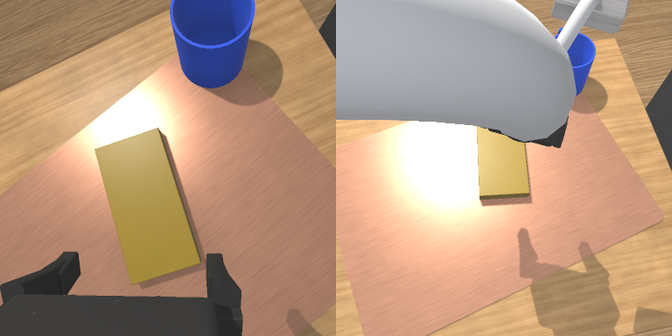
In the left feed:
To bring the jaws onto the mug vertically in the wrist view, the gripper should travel 7 inches up.
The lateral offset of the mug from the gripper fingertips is 2 inches right.
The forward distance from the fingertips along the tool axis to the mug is 10 inches.
